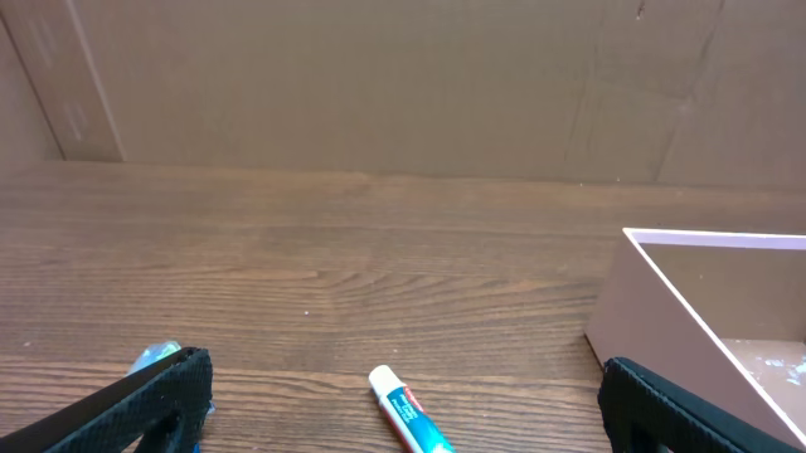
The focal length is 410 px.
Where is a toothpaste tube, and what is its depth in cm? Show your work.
Pixel: (412, 427)
Endpoints: (393, 425), (419, 405)
Size in the image = sqrt((419 - 393)^2 + (425 - 405)^2) = 33 px
Real size: about 1.9 cm
Depth = focal length * real size / size in the image = 410 * 1.9 / 33 = 23.6 cm
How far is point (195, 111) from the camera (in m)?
0.57
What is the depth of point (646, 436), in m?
0.08
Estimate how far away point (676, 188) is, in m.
0.61
